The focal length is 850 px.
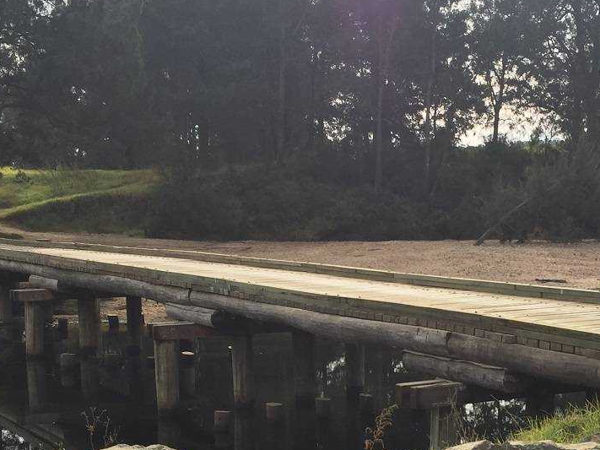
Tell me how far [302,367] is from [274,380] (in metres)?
1.94

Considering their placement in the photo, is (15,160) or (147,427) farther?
(15,160)

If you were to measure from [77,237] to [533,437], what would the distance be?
29.3 metres

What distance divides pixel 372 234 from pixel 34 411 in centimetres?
2197

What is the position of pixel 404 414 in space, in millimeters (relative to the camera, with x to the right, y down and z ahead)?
(1591, 2880, 12673)

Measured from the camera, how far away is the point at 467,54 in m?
39.6

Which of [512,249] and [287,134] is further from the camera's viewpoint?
[287,134]

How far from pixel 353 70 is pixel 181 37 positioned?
7912mm

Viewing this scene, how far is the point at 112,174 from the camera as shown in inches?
1775

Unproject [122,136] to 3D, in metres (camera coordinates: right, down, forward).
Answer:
(-6.79, -3.42, 33.97)

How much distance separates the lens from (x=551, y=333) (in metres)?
7.49

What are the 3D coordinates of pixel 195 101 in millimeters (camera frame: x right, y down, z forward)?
(-4658, -5577, 39385)

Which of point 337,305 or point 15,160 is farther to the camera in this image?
point 15,160

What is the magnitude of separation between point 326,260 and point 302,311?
50.9 ft

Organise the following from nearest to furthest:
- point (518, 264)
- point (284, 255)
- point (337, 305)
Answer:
point (337, 305), point (518, 264), point (284, 255)

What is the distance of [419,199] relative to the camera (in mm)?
38076

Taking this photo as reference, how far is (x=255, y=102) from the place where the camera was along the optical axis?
40.6m

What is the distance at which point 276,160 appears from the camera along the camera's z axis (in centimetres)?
3975

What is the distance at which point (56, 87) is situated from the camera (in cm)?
3259

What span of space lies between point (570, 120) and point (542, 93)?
1.98 meters

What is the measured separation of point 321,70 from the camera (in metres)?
41.0

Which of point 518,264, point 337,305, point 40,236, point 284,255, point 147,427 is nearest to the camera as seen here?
point 337,305

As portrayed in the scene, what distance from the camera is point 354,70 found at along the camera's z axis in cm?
3926
